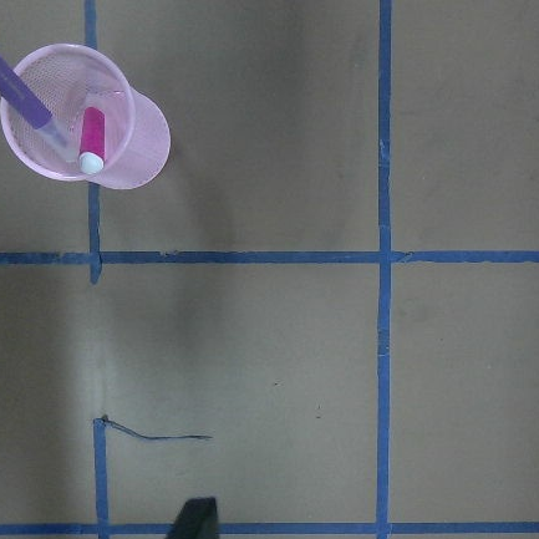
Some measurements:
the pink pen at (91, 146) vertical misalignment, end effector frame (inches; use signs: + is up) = 5.3
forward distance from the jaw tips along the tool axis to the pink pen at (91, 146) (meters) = 0.253
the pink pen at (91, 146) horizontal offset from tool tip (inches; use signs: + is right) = -7.4
